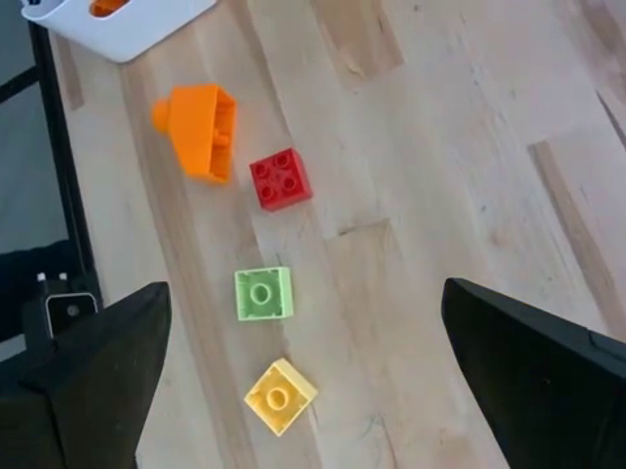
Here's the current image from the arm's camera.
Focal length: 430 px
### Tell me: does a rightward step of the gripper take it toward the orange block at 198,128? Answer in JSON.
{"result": false}

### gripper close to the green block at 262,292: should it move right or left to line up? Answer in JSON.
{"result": "left"}

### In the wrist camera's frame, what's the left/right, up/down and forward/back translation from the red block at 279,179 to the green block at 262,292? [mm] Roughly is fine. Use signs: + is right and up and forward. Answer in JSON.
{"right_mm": -11, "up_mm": -73, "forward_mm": -4}

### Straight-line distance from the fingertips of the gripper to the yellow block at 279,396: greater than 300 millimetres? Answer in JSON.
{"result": false}

